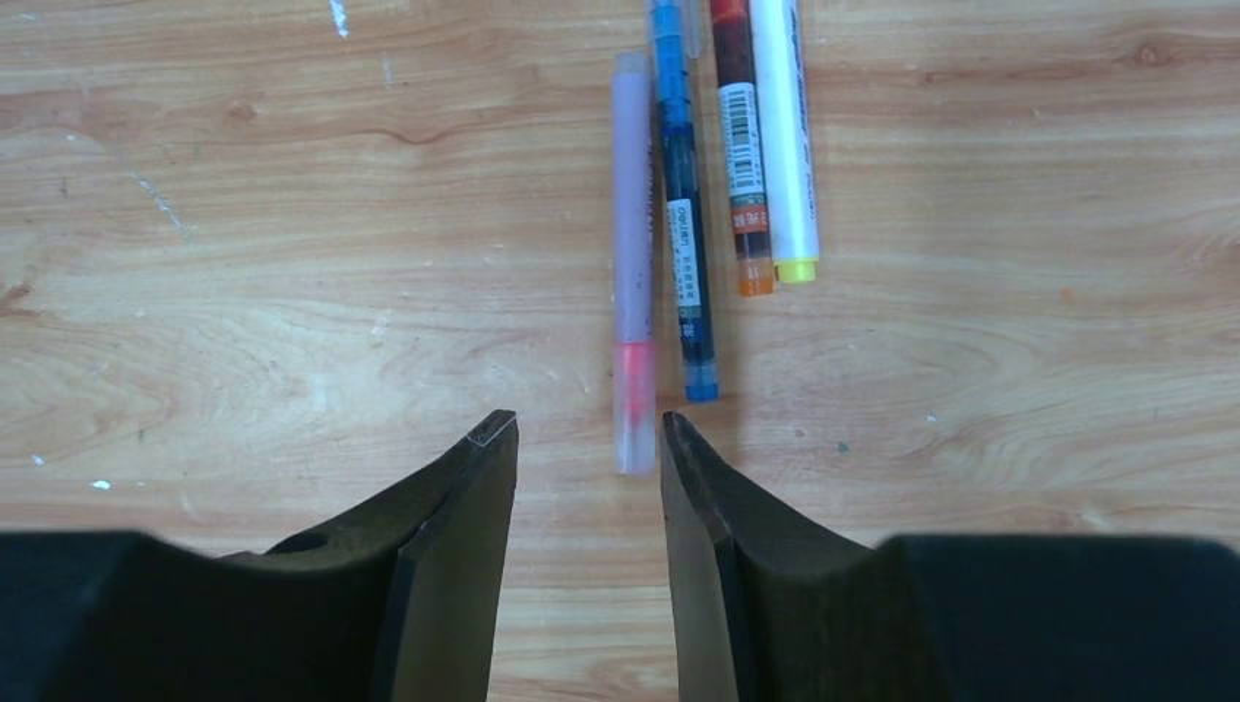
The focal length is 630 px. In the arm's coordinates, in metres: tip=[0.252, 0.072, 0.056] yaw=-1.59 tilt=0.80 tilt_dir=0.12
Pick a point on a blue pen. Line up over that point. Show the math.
Blue pen: pixel (695, 344)
Spot straight below the gripper: (612, 404)
Error right in the image ≈ 0.024 m
Error up in the image ≈ 0.017 m
Image right, in the arm's axes = (cos(yaw), sin(yaw)) = (cos(-1.59), sin(-1.59)) = (-0.019, -1.000)
Image up, in the arm's axes = (-sin(yaw), cos(yaw)) = (1.000, -0.019)
Move = error right × image right + error up × image up = 0.024 × (-0.019, -1.000) + 0.017 × (1.000, -0.019) = (0.017, -0.024) m
New position = tip + move = (0.252, 0.072) + (0.017, -0.024) = (0.269, 0.048) m
Distance to move = √(0.017² + (-0.024)²) = 0.029 m
Lined up before the move (within 0.02 m)? 0.029 ≥ 0.02, so no
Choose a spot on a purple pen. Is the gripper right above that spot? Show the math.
Purple pen: pixel (630, 81)
Spot straight below the gripper: (612, 404)
Error right in the image ≈ 0.005 m
Error up in the image ≈ 0.091 m
Image right, in the arm's axes = (cos(yaw), sin(yaw)) = (cos(-1.59), sin(-1.59)) = (-0.019, -1.000)
Image up, in the arm's axes = (-sin(yaw), cos(yaw)) = (1.000, -0.019)
Move = error right × image right + error up × image up = 0.005 × (-0.019, -1.000) + 0.091 × (1.000, -0.019) = (0.091, -0.007) m
New position = tip + move = (0.252, 0.072) + (0.091, -0.007) = (0.343, 0.065) m
Distance to move = √(0.091² + (-0.007)²) = 0.091 m
Lined up (within 0.02 m)? 0.091 ≥ 0.02, so no
